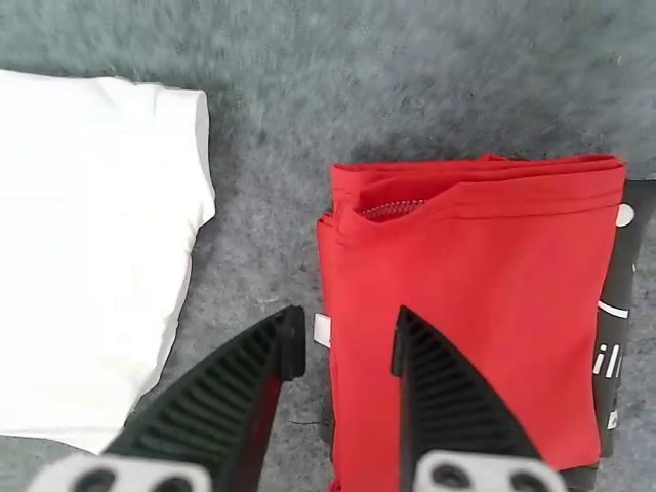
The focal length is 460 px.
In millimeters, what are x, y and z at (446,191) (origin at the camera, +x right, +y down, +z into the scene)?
(46, -23, 195)

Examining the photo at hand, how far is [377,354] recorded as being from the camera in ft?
0.690

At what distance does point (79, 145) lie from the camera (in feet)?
0.741

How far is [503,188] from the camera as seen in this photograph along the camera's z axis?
0.197 meters

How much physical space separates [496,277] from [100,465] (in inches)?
7.12

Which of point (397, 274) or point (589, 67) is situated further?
point (589, 67)

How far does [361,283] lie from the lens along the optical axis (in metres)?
0.202

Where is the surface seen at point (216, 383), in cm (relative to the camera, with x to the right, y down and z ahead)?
(-2.5, 2.9, 9.6)

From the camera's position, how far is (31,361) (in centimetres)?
24.3

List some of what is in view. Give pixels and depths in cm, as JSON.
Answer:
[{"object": "folded red shirt", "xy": [472, 297], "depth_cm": 21.4}]

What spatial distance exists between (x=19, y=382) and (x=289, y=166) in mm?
183

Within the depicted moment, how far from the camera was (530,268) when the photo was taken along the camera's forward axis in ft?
0.705

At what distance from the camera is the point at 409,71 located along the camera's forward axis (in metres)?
0.234

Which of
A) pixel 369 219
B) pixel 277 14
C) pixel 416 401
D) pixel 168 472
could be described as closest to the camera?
pixel 168 472

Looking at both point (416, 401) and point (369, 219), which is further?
point (369, 219)

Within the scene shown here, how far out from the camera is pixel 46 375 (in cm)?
24.5

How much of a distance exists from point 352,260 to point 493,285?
69 millimetres
